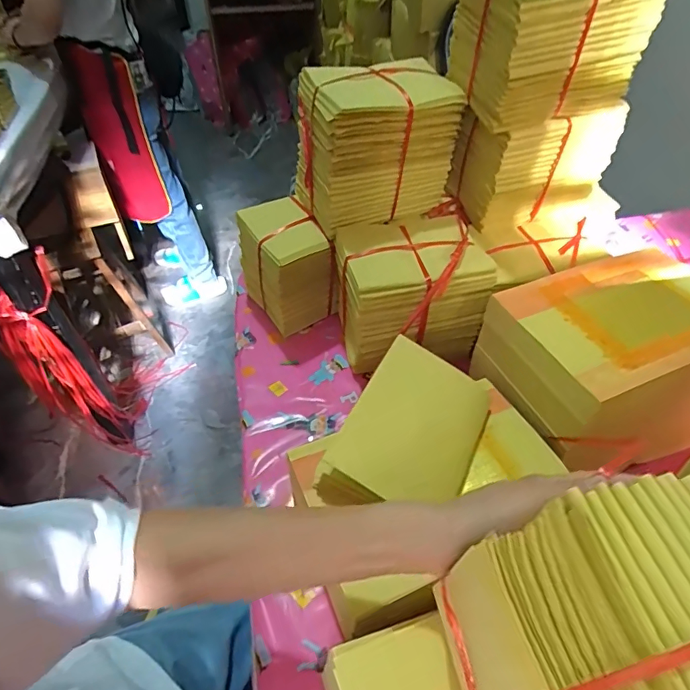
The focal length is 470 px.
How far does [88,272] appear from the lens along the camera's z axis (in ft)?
5.552

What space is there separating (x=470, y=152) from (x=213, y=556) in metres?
0.533

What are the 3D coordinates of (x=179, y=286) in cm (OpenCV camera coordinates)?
(-63.6, -22.3, 180.8)

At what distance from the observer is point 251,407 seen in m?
0.600

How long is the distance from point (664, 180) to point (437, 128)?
772 millimetres

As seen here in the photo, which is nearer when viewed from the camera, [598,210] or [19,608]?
[19,608]

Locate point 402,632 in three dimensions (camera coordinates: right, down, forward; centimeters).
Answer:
(3.8, 19.3, 31.5)

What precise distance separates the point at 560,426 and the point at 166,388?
4.510 ft

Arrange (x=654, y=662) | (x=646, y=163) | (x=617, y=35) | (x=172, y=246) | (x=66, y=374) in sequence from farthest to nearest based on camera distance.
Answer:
(x=172, y=246), (x=66, y=374), (x=646, y=163), (x=617, y=35), (x=654, y=662)

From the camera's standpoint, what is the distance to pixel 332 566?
305 millimetres

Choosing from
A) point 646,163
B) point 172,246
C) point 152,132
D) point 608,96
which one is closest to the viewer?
point 608,96

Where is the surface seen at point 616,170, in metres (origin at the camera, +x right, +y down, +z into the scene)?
(0.605, -0.390, 1.048)

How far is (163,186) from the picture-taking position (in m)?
1.497

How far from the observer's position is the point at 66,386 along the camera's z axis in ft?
3.751

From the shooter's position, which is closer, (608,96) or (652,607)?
(652,607)

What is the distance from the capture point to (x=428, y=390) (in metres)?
0.459

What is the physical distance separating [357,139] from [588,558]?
1.428ft

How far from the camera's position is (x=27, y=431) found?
1451 millimetres

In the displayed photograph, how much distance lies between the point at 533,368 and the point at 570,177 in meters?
0.292

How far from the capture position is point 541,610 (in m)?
0.228

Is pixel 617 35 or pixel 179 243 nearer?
pixel 617 35

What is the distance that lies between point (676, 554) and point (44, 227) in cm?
157.1

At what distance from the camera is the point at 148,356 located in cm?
161.9
